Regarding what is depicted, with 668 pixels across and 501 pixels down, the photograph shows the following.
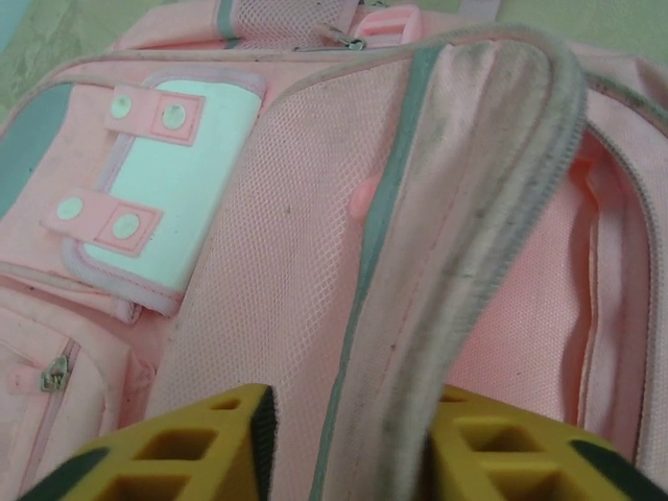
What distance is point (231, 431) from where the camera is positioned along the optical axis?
6.8cm

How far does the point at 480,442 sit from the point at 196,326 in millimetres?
109

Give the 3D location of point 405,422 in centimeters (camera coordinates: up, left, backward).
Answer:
(-3.0, -1.3, -7.1)

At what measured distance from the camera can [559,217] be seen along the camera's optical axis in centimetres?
12.8

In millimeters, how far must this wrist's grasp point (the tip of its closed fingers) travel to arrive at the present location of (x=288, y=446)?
44

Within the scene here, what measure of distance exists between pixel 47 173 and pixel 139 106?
0.204 feet

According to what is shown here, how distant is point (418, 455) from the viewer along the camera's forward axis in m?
0.068

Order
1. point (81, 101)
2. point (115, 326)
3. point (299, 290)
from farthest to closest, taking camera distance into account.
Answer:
point (81, 101) > point (115, 326) > point (299, 290)

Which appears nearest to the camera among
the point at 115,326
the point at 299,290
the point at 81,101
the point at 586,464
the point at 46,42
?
the point at 586,464

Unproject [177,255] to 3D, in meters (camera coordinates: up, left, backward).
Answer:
(-0.002, 0.062, -0.166)

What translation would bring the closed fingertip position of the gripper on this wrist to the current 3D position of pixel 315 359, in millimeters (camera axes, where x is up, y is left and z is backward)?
(1, 7, -34)

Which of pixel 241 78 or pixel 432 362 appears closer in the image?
pixel 432 362

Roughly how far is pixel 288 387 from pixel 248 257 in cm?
4.9

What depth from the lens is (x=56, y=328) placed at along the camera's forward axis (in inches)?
6.85

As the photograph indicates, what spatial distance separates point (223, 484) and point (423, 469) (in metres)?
0.031

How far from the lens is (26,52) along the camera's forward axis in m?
0.395

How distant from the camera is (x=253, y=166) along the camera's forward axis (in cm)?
16.0

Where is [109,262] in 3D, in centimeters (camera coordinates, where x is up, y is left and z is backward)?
(-0.5, 9.5, -17.5)

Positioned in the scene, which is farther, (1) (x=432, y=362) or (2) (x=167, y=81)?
(2) (x=167, y=81)

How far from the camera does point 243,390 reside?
8.4 cm

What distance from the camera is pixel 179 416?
73 millimetres

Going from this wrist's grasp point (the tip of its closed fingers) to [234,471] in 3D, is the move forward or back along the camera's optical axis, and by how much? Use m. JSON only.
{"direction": "back", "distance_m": 0.035}

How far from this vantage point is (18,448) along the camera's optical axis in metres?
0.167

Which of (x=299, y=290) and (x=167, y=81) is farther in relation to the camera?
(x=167, y=81)

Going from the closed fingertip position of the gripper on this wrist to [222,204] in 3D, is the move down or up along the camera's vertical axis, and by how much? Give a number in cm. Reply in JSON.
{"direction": "up", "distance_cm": 5.4}

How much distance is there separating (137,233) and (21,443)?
3.85 inches

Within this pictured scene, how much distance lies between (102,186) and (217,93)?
0.069 metres
